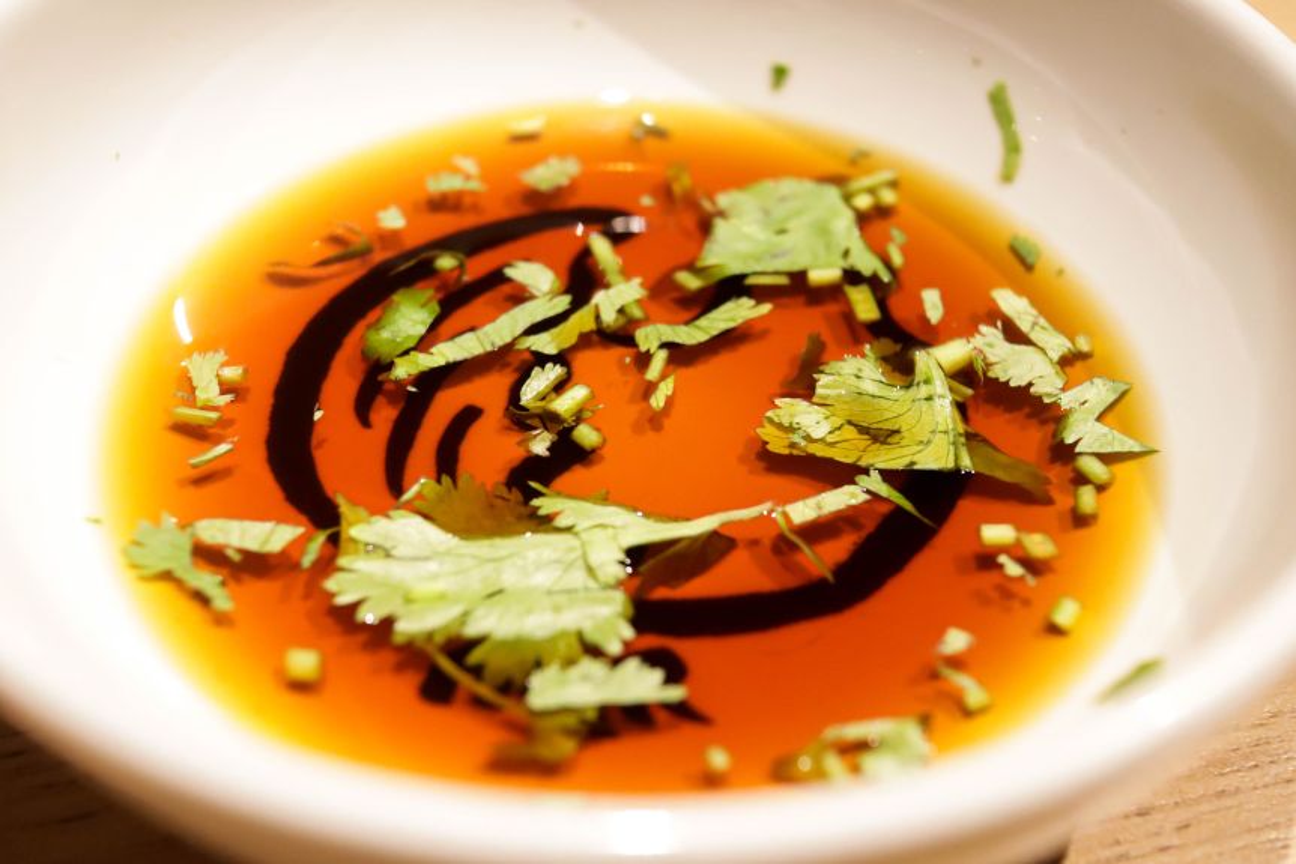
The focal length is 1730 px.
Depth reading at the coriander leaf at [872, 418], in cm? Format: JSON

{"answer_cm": 11.0}

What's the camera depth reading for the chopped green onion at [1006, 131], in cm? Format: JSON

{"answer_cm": 13.2}

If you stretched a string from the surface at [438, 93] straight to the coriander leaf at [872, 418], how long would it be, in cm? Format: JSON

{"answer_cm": 5.1}

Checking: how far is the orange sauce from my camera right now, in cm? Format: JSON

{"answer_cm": 11.3}

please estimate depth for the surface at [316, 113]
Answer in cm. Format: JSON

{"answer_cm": 13.6}

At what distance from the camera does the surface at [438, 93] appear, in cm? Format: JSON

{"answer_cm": 14.1}

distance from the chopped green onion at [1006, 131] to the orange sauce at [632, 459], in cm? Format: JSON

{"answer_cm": 4.3}

